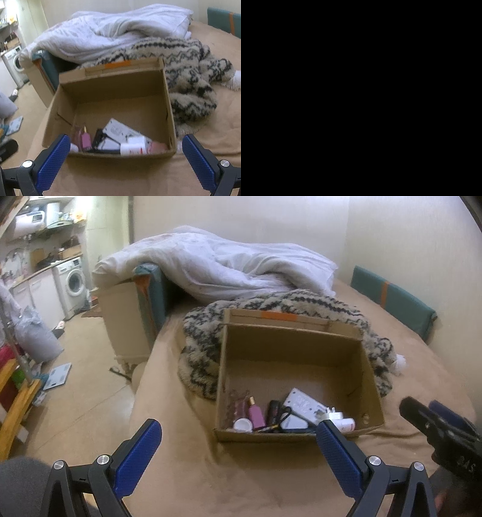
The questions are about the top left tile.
> Is the white duvet at (106, 32) farther from the camera than the surface at (152, 33)?
yes
> Of the surface at (18, 74) and the surface at (89, 191), which sits deeper in the scene?
the surface at (18, 74)
> Report the point-to-point distance between the box at (121, 156) and the surface at (18, 74). (in centimetres)
299.4 centimeters
> Compared to the surface at (202, 156), how much farther from the lens is the box at (121, 156)? (in centimetres)
14.5 centimeters
> Which sits further from the lens, the surface at (70, 104) or the surface at (130, 162)?
the surface at (70, 104)
> How distant is the white duvet at (106, 32) from the surface at (89, 191)? (in centimetres)
85.3 centimeters
> Depth to the surface at (138, 40), please. (in centimetres)
71.7 centimeters
